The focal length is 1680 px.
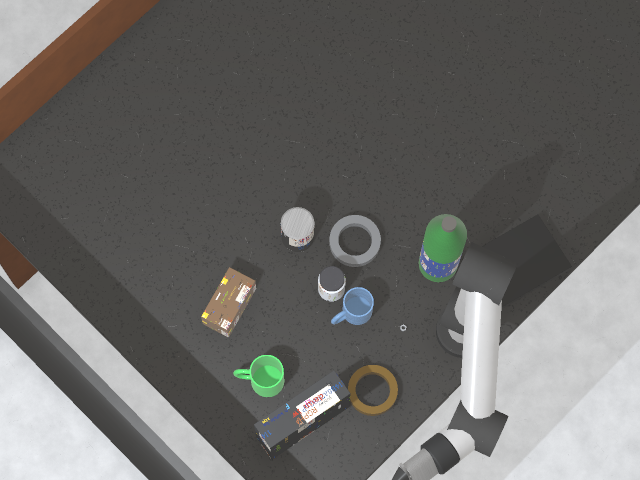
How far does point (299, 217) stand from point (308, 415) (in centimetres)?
45.1

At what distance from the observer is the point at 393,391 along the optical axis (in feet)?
12.01

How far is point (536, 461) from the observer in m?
4.57

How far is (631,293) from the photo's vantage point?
4700mm

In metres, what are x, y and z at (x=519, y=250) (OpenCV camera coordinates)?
(0.446, 0.023, 3.751)

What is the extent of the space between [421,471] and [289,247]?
26.91 inches

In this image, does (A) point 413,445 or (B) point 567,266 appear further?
(A) point 413,445

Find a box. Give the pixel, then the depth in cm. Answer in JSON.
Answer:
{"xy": [302, 414], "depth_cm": 350.8}

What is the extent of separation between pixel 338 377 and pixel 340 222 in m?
0.41

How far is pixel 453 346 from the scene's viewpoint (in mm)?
3679

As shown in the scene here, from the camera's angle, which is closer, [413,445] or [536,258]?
[536,258]

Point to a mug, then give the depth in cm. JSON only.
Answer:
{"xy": [356, 307], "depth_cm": 373.4}

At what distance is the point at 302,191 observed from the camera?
3813mm

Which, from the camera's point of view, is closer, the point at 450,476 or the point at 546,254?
the point at 546,254

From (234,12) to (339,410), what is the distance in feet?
3.22

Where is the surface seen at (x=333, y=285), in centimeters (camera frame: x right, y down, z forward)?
(2.9, 9.9, 365.2)

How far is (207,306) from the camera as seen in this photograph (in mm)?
3662

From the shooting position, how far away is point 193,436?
15.026ft

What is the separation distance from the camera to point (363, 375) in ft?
12.07
